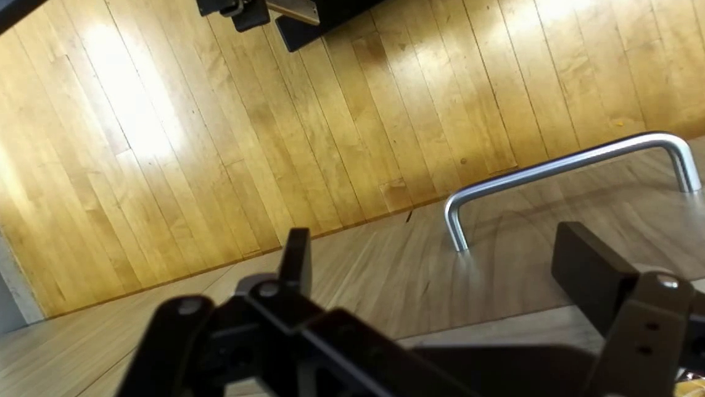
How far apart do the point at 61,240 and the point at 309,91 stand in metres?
0.838

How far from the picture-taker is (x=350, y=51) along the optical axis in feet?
3.040

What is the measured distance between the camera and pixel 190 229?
44.52 inches

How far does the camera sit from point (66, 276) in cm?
127.0

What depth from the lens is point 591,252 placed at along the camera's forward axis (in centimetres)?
13.6

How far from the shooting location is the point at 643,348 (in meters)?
0.087

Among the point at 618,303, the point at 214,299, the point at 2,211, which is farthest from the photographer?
the point at 2,211

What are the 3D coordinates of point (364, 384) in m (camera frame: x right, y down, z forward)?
(0.002, 0.033, 0.080)

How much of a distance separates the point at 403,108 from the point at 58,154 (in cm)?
90.3

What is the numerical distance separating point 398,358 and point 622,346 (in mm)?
43

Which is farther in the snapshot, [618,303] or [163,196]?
[163,196]

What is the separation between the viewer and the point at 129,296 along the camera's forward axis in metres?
1.235

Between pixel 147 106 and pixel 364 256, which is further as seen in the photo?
pixel 147 106

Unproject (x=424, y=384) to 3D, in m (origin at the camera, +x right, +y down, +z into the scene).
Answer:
(0.012, 0.031, 0.076)

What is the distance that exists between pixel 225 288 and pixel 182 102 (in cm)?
45.4

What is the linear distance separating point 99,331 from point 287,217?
0.451 m

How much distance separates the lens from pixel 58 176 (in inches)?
46.71

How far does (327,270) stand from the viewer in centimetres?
71.8

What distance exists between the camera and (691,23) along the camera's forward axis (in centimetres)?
78.0

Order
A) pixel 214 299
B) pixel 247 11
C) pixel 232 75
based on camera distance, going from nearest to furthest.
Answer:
pixel 247 11, pixel 214 299, pixel 232 75

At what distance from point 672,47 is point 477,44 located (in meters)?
0.328

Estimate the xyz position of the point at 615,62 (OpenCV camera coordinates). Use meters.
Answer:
(0.472, -0.246, 0.822)

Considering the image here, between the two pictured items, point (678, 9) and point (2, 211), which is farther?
point (2, 211)
